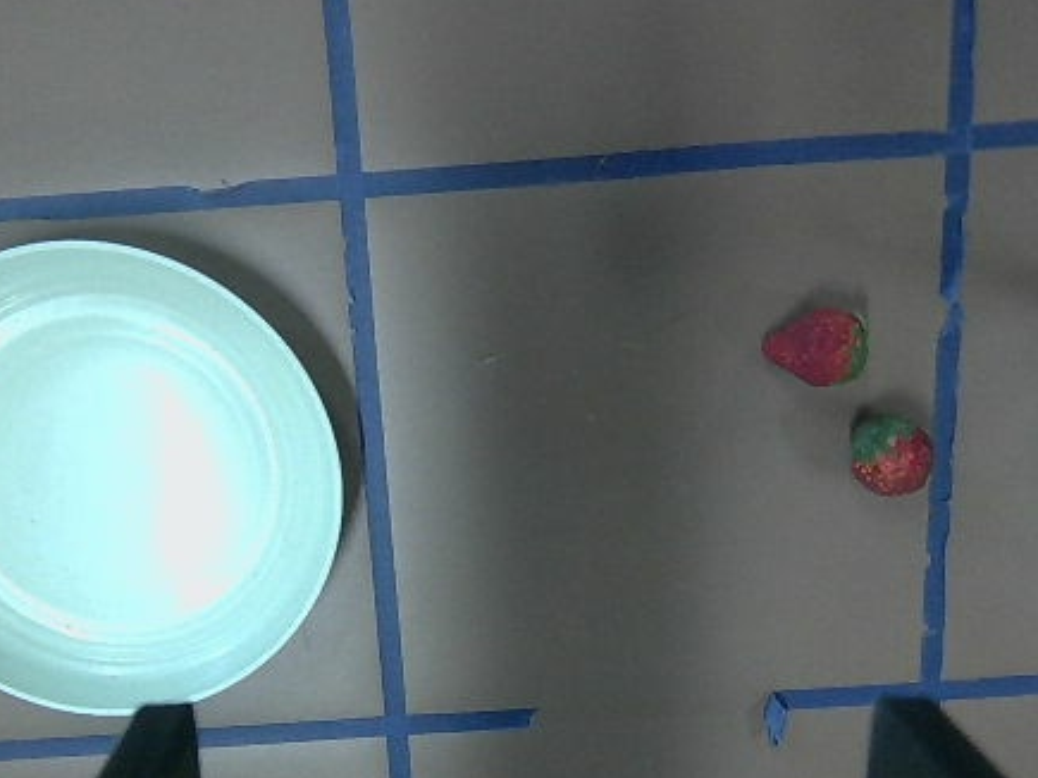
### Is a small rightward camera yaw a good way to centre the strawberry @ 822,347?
Yes

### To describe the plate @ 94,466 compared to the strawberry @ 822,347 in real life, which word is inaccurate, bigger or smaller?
Smaller

